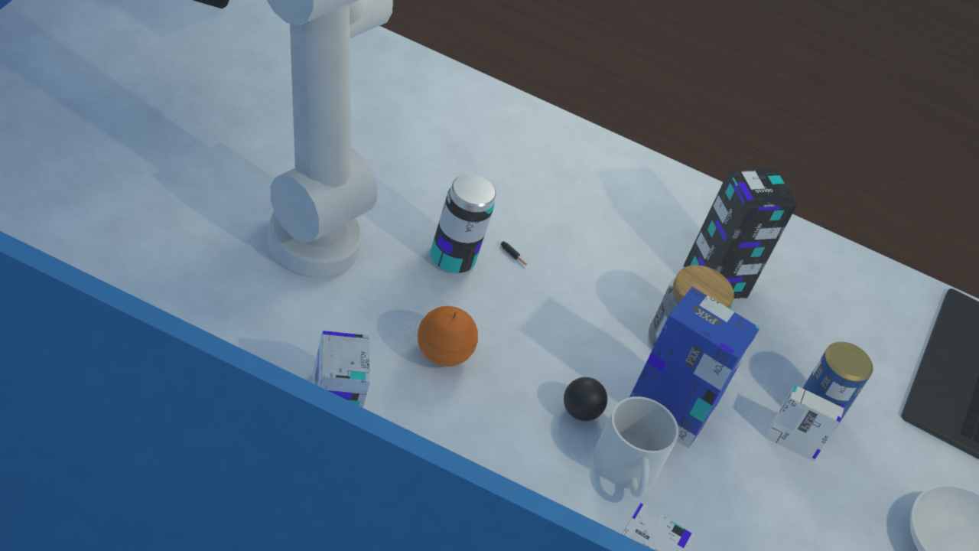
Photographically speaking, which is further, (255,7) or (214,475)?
(255,7)

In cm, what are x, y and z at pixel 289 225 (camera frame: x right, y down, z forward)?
(-26.2, -6.6, 194.3)

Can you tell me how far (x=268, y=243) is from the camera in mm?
1992

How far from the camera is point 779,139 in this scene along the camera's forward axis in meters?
3.550

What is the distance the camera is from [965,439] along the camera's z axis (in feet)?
6.694

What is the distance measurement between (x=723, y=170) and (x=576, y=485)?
5.610ft

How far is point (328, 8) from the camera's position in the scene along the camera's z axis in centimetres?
174.4

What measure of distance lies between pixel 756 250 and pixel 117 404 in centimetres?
102.2

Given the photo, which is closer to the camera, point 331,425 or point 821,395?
point 331,425

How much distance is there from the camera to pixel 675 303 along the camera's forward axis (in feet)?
6.454

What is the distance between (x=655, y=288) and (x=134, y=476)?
0.929 metres

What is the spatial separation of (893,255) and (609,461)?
171.7cm

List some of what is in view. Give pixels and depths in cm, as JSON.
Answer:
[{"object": "can", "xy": [840, 374], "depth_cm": 191.6}, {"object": "plug", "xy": [512, 252], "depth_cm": 208.7}]

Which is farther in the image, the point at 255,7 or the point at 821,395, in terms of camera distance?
the point at 255,7

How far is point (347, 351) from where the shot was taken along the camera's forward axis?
179.1 centimetres

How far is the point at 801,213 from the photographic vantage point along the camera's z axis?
3.381 metres

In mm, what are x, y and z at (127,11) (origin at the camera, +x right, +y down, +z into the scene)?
(-551, -401, 2259)

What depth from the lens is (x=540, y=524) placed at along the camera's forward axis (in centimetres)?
121.6
